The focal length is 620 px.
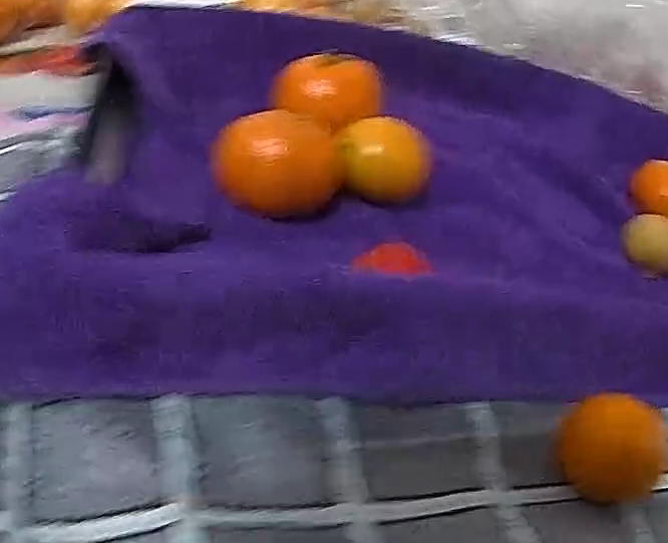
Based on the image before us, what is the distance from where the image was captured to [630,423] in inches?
5.96

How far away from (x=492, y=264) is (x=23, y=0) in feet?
1.044

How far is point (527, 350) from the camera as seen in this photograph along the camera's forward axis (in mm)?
164

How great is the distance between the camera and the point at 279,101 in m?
0.245

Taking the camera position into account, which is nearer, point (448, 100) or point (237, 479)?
point (237, 479)

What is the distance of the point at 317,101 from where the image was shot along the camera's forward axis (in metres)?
0.236

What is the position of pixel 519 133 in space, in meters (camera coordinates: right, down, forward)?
(0.096, -0.077, 0.314)

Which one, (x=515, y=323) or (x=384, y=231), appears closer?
(x=515, y=323)

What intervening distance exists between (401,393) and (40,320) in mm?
94

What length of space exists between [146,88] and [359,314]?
141 mm

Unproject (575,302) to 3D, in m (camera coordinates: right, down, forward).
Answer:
(0.066, 0.006, 0.163)

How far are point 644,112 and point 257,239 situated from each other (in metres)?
0.275

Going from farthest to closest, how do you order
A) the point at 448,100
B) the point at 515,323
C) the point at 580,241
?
1. the point at 448,100
2. the point at 580,241
3. the point at 515,323

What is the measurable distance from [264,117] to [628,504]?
166 millimetres

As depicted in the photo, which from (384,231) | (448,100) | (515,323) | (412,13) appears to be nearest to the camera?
(515,323)

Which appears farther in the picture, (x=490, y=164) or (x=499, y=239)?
(x=490, y=164)

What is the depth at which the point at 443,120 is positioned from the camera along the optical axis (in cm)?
30.6

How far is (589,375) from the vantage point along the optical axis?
0.175 metres

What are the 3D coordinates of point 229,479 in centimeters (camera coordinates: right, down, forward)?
(-2.5, 4.8, 13.7)

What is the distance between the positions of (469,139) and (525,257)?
9.0 cm

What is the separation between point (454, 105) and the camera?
0.318 m

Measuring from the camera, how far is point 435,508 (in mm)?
144

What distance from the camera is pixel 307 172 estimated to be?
199 mm
